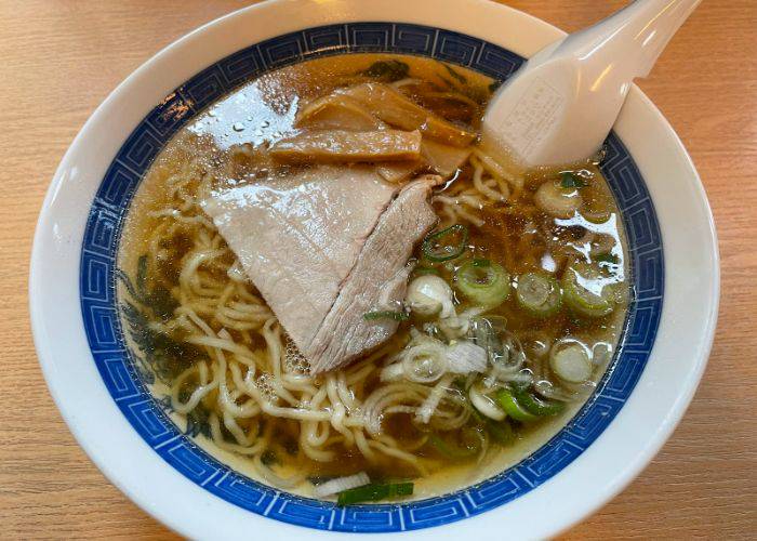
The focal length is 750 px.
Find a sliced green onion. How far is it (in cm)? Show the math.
Pixel: (374, 492)
Opposite edges: (336, 499), (412, 487)
Size in pixels = sqrt((412 - 336)^2 + (499 - 487)^2) = 77 px
Real size: about 2.2 cm
Distance from the camera = focal length * real size / size in pixels = 750 * 2.2 / 77 = 21.4 cm
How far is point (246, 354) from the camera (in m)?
0.237
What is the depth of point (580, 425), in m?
0.216
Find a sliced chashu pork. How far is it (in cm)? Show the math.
Pixel: (323, 250)
Opposite edges: (213, 194), (403, 291)
Size in pixels = sqrt((403 - 213)^2 + (291 - 194)^2) = 213 px
Real size: about 7.0 cm
Distance from the camera = focal length * real size / size in pixels = 750 * 7.0 / 213 = 24.6 cm
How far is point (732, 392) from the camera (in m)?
0.230
